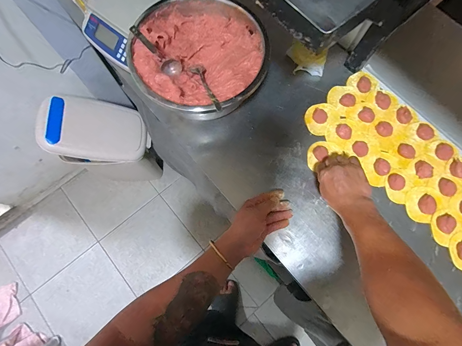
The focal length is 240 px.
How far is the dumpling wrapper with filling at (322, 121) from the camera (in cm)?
59.8
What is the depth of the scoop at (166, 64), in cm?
46.7
